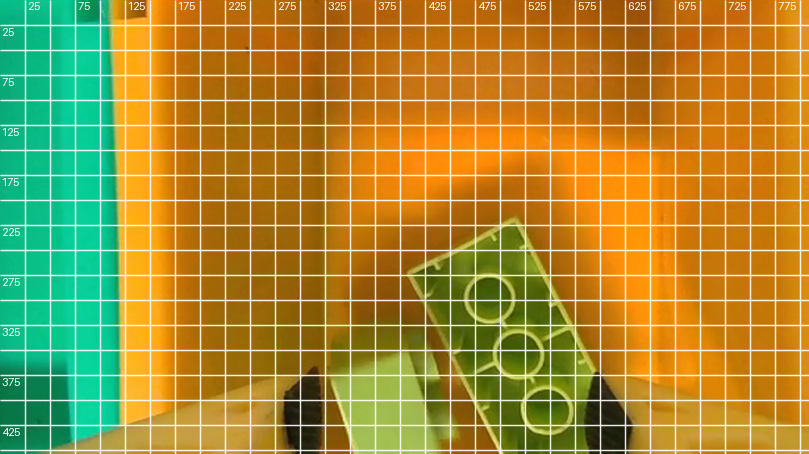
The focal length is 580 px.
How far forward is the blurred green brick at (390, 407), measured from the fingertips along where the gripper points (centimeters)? 3.4 cm
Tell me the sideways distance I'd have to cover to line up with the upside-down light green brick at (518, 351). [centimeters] Right: 1.8 cm
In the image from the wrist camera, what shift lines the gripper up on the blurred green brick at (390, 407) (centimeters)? Left: 1.5 cm; down: 3.7 cm
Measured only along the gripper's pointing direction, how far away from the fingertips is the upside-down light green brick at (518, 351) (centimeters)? 4.8 cm
